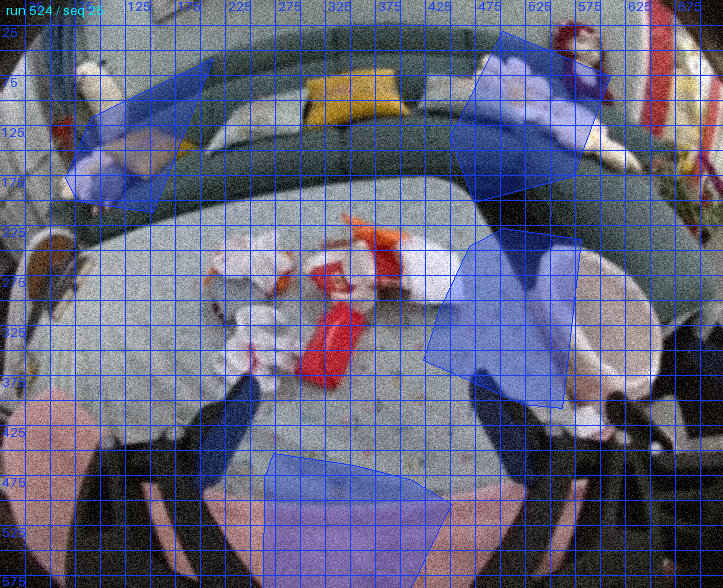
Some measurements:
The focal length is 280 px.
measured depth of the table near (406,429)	25.6 cm
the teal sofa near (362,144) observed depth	87.2 cm
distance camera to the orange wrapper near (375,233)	35.3 cm
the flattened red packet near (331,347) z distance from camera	29.0 cm
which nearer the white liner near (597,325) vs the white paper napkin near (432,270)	the white paper napkin
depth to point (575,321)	26.7 cm
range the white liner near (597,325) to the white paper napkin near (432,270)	38.8 cm
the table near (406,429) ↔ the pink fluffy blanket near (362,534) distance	11.7 cm
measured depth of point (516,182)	92.7 cm
